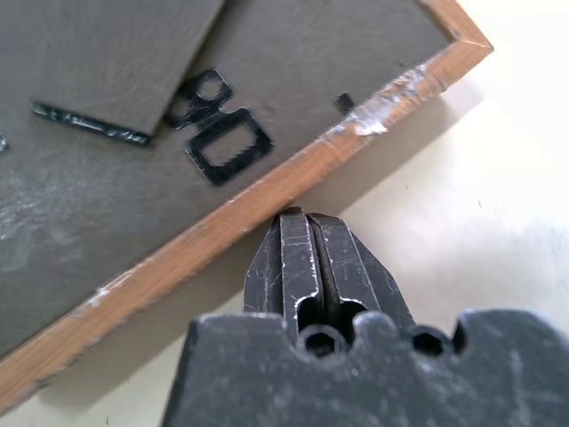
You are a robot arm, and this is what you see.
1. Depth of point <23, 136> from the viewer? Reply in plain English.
The camera sees point <23, 136> at a depth of 10.4 cm.
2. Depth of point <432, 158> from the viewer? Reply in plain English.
The camera sees point <432, 158> at a depth of 12.2 cm.
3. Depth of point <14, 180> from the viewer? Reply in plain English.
The camera sees point <14, 180> at a depth of 10.2 cm.
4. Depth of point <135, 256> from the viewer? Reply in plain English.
The camera sees point <135, 256> at a depth of 9.9 cm.
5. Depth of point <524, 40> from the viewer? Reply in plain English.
The camera sees point <524, 40> at a depth of 12.7 cm.
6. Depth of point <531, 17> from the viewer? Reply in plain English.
The camera sees point <531, 17> at a depth of 13.0 cm.
